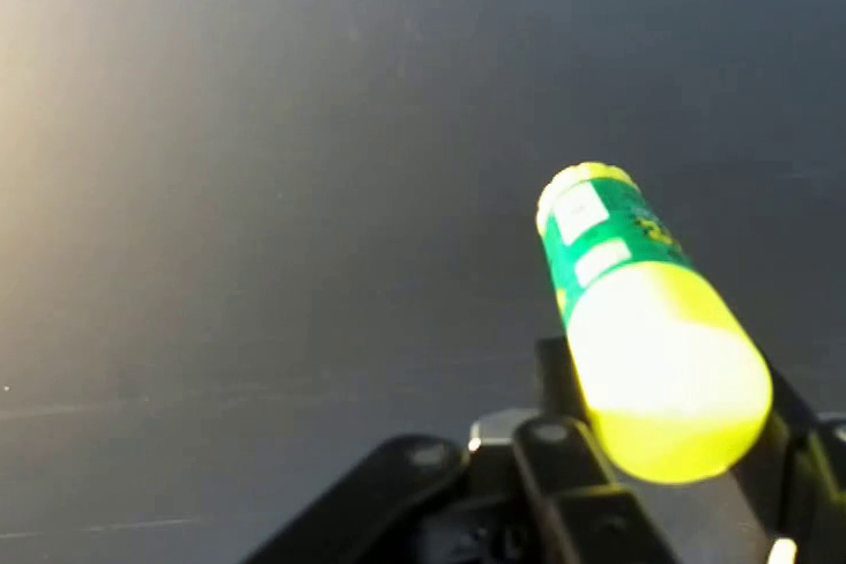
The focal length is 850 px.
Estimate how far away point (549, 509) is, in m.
0.10
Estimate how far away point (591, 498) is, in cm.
10.3
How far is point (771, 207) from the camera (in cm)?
31.7
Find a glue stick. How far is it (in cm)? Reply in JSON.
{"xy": [653, 323], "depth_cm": 13.5}
